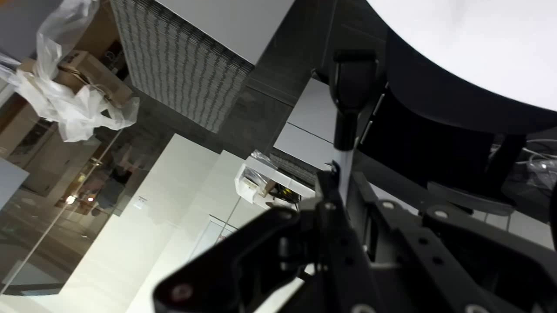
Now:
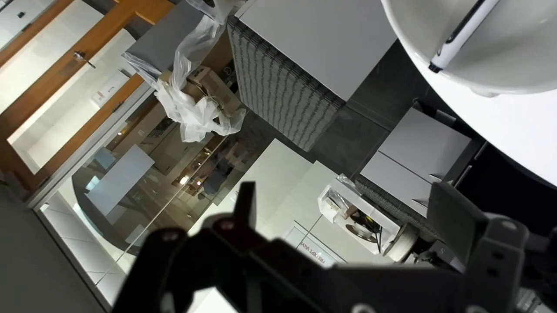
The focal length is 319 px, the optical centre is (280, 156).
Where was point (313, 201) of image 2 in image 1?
[227, 188]
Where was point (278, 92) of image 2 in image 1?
[178, 65]
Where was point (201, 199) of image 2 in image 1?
[97, 215]
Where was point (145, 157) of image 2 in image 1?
[14, 168]
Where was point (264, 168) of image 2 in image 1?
[168, 167]
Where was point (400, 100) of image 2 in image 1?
[299, 73]
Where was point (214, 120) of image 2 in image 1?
[102, 113]
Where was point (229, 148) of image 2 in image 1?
[122, 154]
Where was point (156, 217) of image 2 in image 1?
[38, 245]
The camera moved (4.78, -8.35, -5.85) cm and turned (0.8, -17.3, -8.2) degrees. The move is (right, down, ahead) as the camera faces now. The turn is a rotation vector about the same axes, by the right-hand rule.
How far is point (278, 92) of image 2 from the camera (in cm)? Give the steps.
Same point in image 1: (178, 65)
Lens distortion: small
With the camera's turn undone = (178, 65) rotated by (-0.8, 17.3, 8.2) degrees = (290, 67)
Disparity in y = 67 − 92 = -25 px
Pixels from centre = 67 − 156 = -89 px
Depth = (focal length × move down − pixels from centre × move ahead) ÷ disparity = (319 × (-8.35) − (-89) × (-5.85)) ÷ (-25) = (-2663.65 − 520.65) ÷ (-25) = -3184.3 ÷ (-25) = 127.4 cm
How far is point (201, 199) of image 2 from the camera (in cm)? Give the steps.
Same point in image 1: (97, 215)
Lens distortion: small
With the camera's turn undone = (97, 215) rotated by (-0.8, 17.3, 8.2) degrees = (203, 195)
Disparity in y = 195 − 199 = -4 px, too small to triangulate
Depth by eye ≈ 491.9 cm
